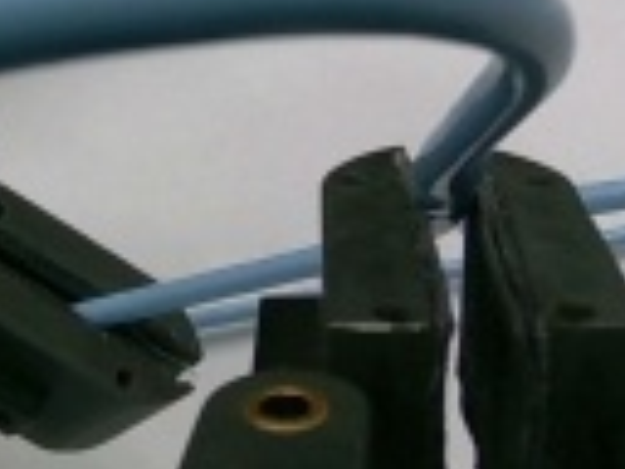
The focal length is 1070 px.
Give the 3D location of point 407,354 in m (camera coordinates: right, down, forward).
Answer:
(0.007, 0.008, 0.077)

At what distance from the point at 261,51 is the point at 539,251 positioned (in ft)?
0.775

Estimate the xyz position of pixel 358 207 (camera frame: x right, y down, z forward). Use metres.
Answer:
(0.004, -0.003, 0.098)

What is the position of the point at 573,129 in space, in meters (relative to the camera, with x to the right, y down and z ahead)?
(0.065, -0.026, 0.259)

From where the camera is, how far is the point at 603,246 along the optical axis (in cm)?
8.8

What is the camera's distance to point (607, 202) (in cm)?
23.2

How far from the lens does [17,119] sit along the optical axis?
312mm

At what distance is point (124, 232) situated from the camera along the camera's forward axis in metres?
0.265

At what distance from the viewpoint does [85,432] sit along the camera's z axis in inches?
6.12

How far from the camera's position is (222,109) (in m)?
0.296

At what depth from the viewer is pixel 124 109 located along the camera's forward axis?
306 millimetres

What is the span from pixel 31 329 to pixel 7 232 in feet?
0.049

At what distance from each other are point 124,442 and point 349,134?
0.102 meters

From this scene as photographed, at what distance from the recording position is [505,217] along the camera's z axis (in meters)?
0.096

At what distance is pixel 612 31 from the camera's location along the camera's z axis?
0.937ft
